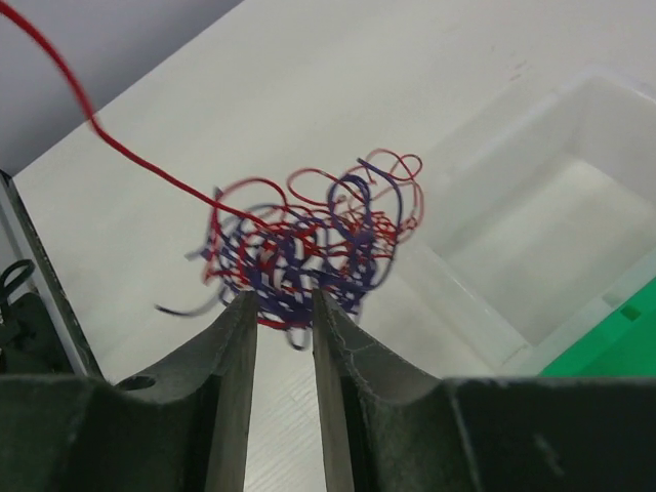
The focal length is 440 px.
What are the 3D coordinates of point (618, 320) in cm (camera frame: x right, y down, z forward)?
(14.2, 3.7, 23.1)

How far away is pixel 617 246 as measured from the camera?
325 millimetres

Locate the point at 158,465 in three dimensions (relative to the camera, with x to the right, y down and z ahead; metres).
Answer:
(-0.019, 0.025, 0.049)

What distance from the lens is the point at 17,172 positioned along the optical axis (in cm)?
53.3

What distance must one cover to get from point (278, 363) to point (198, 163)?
8.84 inches

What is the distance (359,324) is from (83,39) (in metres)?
0.46

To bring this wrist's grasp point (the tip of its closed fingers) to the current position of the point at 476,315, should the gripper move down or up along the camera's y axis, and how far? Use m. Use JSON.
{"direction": "down", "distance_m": 0.026}

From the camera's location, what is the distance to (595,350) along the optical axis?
0.23 metres

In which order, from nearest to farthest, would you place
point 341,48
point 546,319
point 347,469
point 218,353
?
1. point 347,469
2. point 218,353
3. point 546,319
4. point 341,48

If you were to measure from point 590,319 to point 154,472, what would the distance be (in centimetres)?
24.2

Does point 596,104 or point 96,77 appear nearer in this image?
point 596,104

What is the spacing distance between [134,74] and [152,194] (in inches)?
8.84

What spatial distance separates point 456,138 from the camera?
15.47 inches

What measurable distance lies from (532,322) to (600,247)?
0.241ft

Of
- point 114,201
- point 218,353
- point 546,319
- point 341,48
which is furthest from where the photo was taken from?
point 341,48

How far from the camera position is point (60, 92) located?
1.681 ft

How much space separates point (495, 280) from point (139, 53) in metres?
0.50

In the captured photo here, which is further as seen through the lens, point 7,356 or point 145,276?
point 145,276

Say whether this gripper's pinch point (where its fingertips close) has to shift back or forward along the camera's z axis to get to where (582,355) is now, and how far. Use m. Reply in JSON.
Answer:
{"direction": "forward", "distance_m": 0.090}

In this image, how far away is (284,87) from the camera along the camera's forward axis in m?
0.46

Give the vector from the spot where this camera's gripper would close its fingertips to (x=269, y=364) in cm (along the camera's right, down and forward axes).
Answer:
(-3.0, 7.3, 18.7)

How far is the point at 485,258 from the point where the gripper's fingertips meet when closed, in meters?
0.23

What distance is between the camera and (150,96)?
19.83 inches

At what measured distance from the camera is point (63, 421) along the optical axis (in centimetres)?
3.1

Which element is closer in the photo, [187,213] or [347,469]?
[347,469]

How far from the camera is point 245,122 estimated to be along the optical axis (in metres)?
0.45

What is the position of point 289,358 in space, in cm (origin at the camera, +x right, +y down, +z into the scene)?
(-3.0, 8.5, 33.5)
